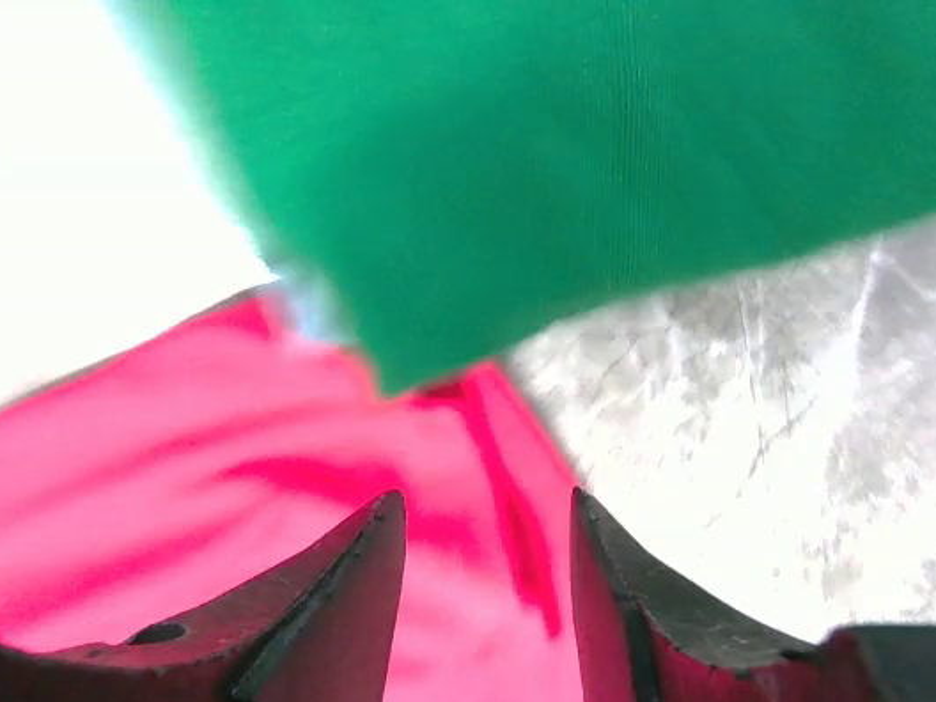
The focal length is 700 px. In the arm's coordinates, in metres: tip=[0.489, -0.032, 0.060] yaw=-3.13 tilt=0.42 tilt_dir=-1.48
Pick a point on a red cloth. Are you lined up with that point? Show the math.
Red cloth: pixel (137, 488)
Spot straight below the gripper: (496, 414)
Offset right in the picture ≈ -0.107 m
Offset up in the picture ≈ -0.026 m
Picture right, in the arm's axes = (cos(yaw), sin(yaw)) = (cos(-3.13), sin(-3.13)) = (-1.000, -0.012)
Picture up, in the arm's axes = (-sin(yaw), cos(yaw)) = (0.012, -1.000)
Move = offset right × picture right + offset up × picture up = -0.107 × (-1.000, -0.012) + (-0.026) × (0.012, -1.000) = (0.107, 0.027) m
Target = tip + move = (0.489, -0.032) + (0.107, 0.027) = (0.596, -0.005) m
Length of the move = √(0.107² + 0.027²) = 0.110 m
Lined up (within 0.02 m)? 0.110 ≥ 0.02, so no
